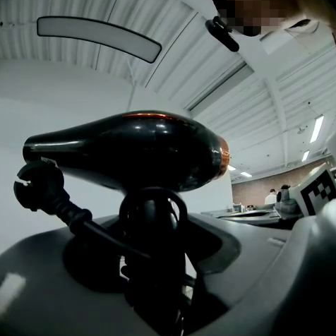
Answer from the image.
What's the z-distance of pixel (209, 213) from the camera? 120.1 centimetres
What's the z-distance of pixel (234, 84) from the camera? 110.3 centimetres
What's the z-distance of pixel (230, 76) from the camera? 107.9 centimetres
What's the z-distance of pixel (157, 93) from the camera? 132.9 centimetres
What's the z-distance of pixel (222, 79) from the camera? 113.6 centimetres
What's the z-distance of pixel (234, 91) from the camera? 122.6 centimetres
